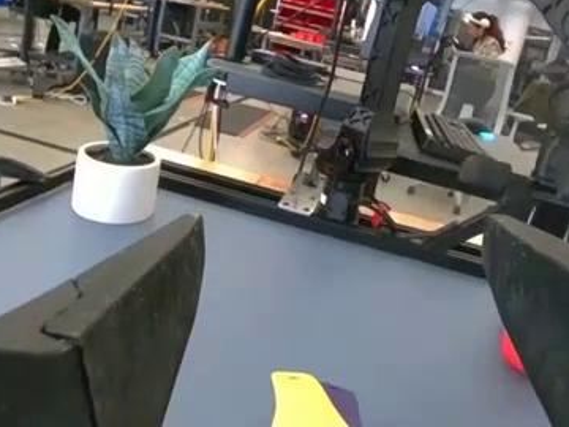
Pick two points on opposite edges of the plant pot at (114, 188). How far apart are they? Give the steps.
Physical size ≈ 9.7 cm
Edge pixels: (75, 178), (156, 190)
Size in pixels = sqrt((156 - 75)^2 + (190 - 178)^2) = 82 px
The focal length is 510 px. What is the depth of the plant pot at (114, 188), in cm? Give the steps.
Distance from the camera = focal length * physical size / size in pixels = 510 * 9.7 / 82 = 60.3 cm
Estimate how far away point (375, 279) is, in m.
0.633
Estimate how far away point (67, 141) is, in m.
3.487
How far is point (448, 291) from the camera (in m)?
0.641
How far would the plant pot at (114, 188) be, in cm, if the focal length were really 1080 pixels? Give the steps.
Distance from the camera = focal length * physical size / size in pixels = 1080 * 9.7 / 82 = 127.8 cm
